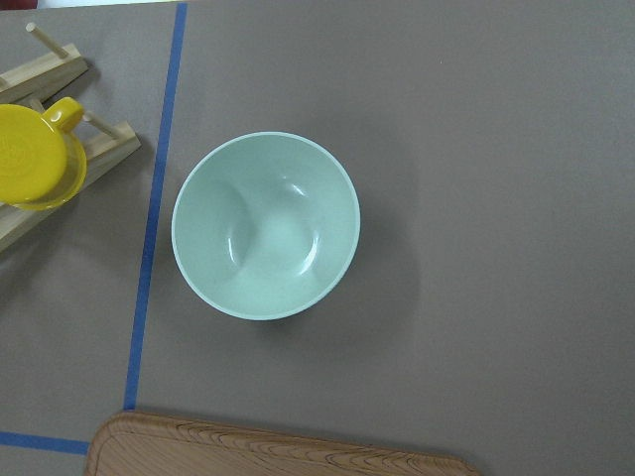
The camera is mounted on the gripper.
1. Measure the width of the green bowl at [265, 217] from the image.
0.133 m.
